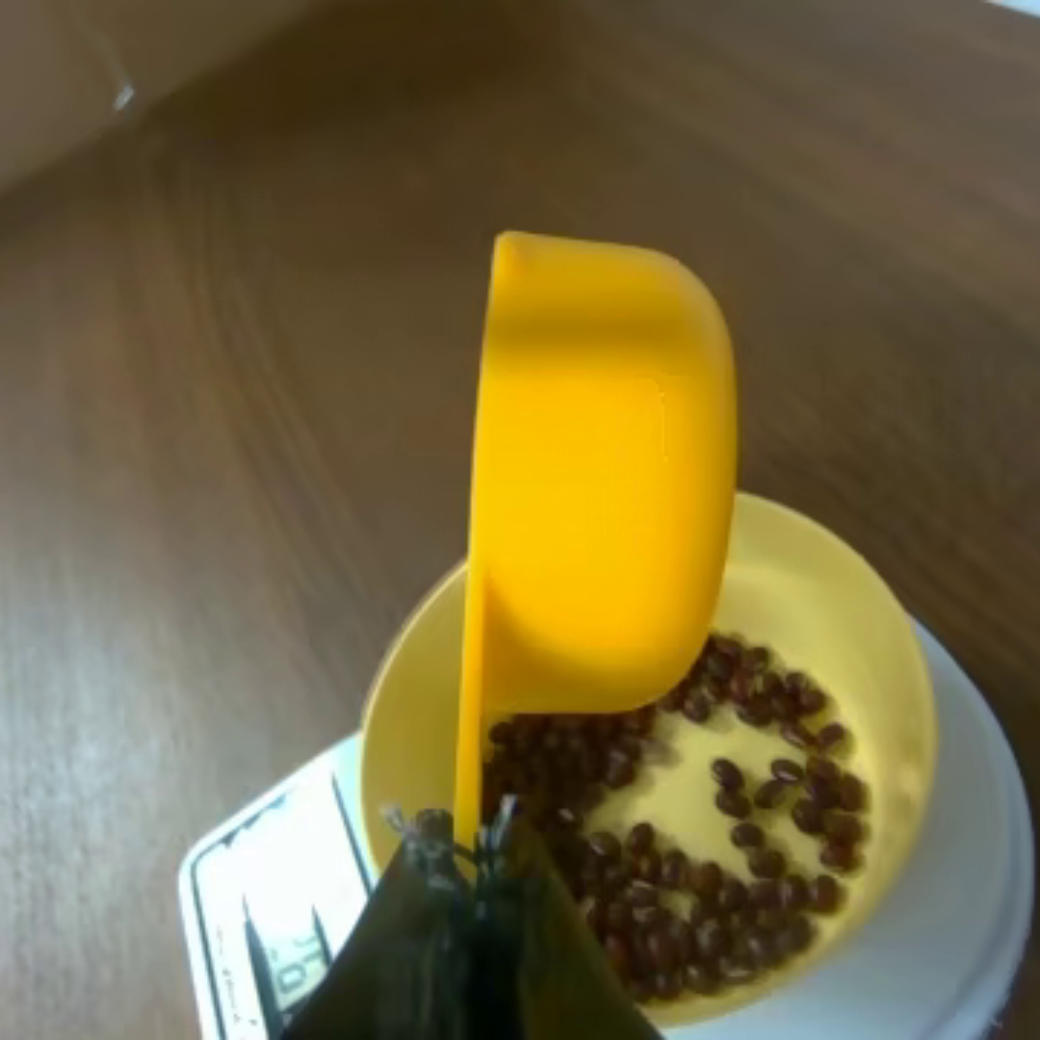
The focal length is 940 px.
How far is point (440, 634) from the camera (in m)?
0.233
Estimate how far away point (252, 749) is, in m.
0.333
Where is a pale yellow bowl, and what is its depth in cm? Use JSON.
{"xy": [804, 602], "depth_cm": 22.0}
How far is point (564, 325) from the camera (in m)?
0.105
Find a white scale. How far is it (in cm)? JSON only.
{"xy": [914, 980], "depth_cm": 18.6}
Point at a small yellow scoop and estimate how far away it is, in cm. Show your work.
Position in the image: (605, 414)
Edge pixels: (472, 535), (723, 551)
Span in pixels = sqrt((723 - 472)**2 + (551 - 535)**2) = 252 px
Physical span ~ 2.9 cm
Distance = focal length * physical span / span in pixels = 940 * 2.9 / 252 = 10.8 cm
